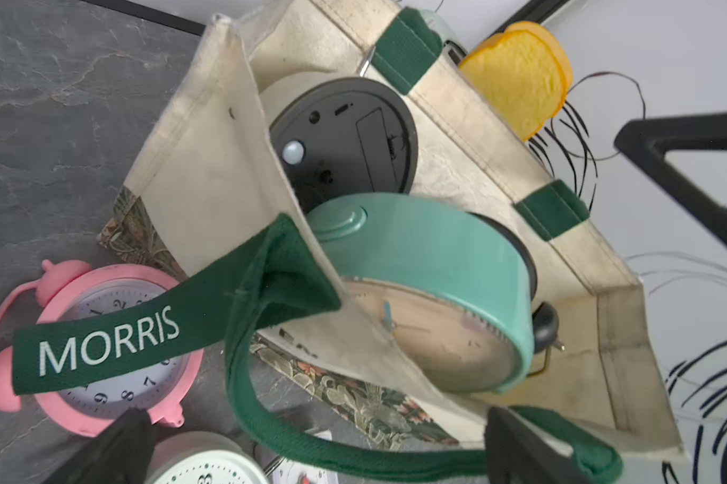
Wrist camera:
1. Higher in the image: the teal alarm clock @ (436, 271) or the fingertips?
In the image, the teal alarm clock @ (436, 271) appears higher than the fingertips.
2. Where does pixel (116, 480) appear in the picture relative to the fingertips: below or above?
Pixel (116, 480) appears below the fingertips in the picture.
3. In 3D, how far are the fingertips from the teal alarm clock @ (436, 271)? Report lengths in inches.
I estimate 2.6 inches.
